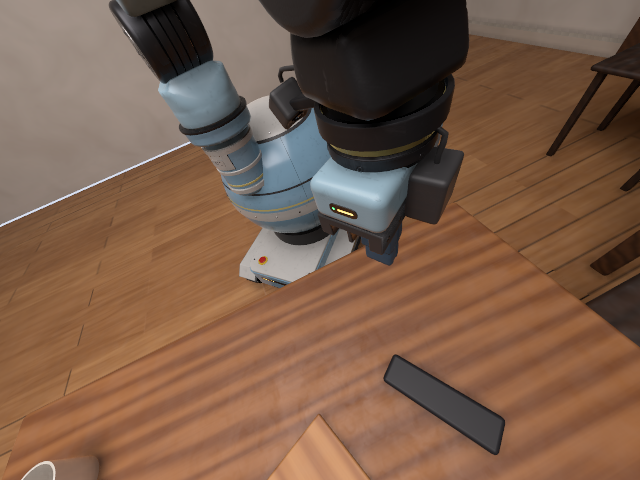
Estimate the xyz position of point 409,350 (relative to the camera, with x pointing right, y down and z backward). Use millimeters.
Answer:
(194, 239, -495)

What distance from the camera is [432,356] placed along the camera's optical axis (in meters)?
0.479

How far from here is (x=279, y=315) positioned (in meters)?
0.609

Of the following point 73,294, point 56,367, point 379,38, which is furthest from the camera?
point 73,294

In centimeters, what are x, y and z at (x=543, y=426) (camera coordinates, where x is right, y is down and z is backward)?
(37.7, 31.5, -38.6)

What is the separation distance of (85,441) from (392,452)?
697mm

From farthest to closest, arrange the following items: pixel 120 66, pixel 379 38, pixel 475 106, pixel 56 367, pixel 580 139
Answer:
1. pixel 120 66
2. pixel 475 106
3. pixel 580 139
4. pixel 56 367
5. pixel 379 38

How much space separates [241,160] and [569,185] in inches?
63.13

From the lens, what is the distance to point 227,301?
4.076 feet

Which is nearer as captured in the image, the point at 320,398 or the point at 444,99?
the point at 444,99

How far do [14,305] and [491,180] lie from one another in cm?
326.6

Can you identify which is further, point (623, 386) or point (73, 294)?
point (73, 294)

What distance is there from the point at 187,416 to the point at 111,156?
2.956 m

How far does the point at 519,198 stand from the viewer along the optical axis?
3.951 feet

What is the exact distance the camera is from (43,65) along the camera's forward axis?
182.1 centimetres

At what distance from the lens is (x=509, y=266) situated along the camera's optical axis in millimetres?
549

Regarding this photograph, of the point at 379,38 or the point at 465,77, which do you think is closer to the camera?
the point at 379,38

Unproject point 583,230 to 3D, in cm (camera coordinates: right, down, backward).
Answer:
(119.1, -4.3, -103.5)

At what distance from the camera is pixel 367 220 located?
0.128 m

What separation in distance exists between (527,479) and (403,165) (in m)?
0.554

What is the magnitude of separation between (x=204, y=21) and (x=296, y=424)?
9.524ft

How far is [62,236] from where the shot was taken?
2.016 meters

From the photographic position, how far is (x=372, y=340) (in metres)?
0.523
